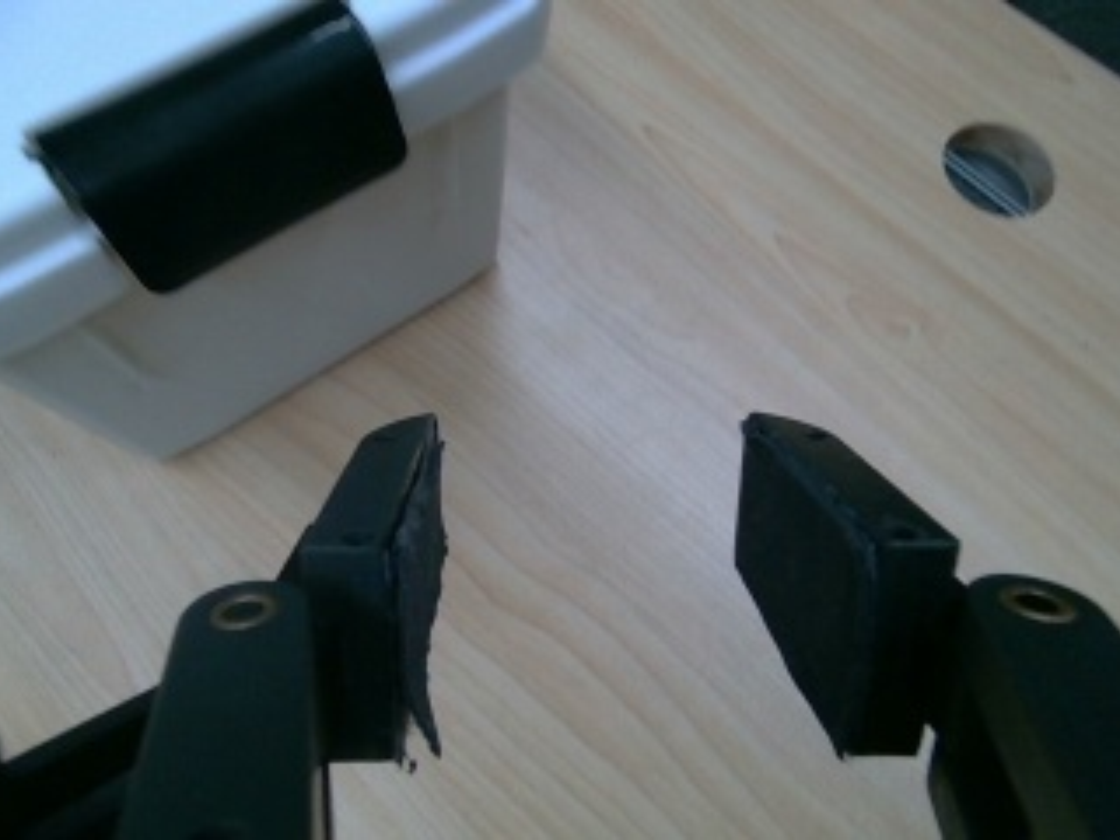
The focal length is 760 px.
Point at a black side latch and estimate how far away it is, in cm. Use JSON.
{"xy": [201, 162], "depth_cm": 15.2}
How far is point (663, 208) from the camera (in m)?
0.315
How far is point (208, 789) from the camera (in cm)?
5.0
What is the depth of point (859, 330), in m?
0.299
